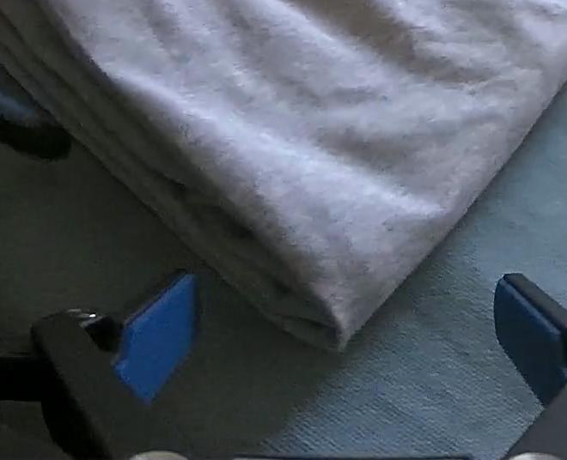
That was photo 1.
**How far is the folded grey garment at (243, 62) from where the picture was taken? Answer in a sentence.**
Its depth is about 20.7 cm.

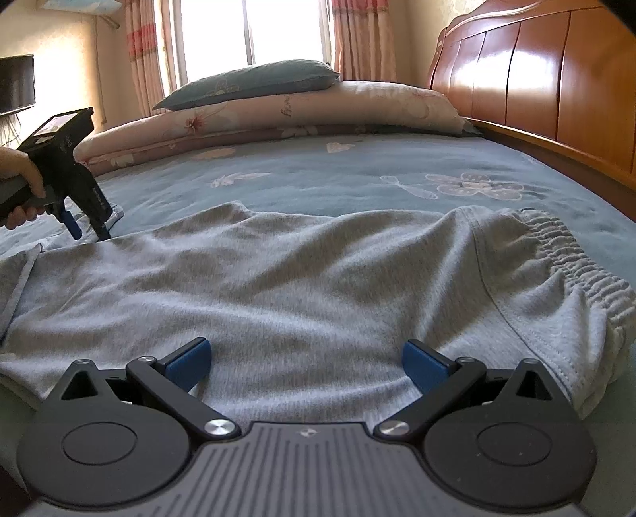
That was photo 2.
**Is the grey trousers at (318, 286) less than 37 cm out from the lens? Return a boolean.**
true

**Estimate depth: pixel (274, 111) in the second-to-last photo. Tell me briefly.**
19.9 cm from the camera.

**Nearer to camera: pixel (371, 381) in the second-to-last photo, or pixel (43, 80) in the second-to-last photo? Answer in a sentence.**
Pixel (371, 381) in the second-to-last photo is closest.

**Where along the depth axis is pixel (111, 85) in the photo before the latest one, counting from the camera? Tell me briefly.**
Approximately 18.4 cm.

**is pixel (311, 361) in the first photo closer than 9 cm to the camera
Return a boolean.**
false

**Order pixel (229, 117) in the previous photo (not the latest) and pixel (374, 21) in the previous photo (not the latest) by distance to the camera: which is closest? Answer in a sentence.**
Pixel (229, 117) in the previous photo (not the latest) is closest.

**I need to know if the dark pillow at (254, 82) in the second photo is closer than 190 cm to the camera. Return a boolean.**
true

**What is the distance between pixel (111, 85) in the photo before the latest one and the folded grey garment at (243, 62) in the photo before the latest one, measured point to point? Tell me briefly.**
Estimated: 4.7 cm.

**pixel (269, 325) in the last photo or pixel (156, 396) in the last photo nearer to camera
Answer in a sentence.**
That's pixel (156, 396) in the last photo.

